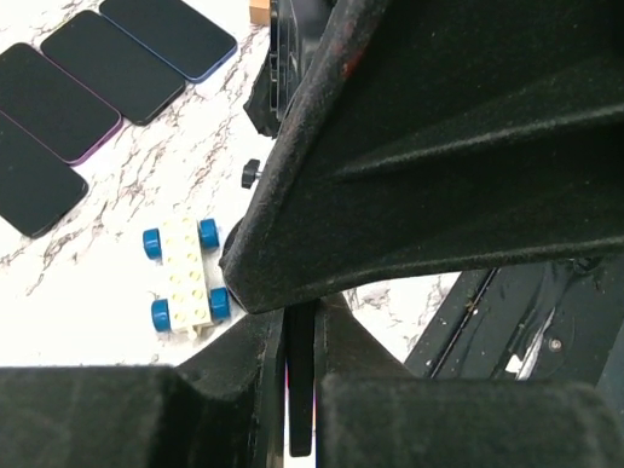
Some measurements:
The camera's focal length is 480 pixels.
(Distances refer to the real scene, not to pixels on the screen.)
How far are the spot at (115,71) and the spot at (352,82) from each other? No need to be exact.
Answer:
The 3D distance between the spot at (115,71) and the spot at (352,82) comes to 19 inches.
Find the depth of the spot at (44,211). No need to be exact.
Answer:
Relative to the camera, the spot at (44,211) sits at a depth of 17 inches.
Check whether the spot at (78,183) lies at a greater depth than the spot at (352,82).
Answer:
yes
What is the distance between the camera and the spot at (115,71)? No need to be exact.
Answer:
The spot at (115,71) sits 19 inches from the camera.
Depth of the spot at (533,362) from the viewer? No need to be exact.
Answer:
Seen from the camera, the spot at (533,362) lies at a depth of 16 inches.
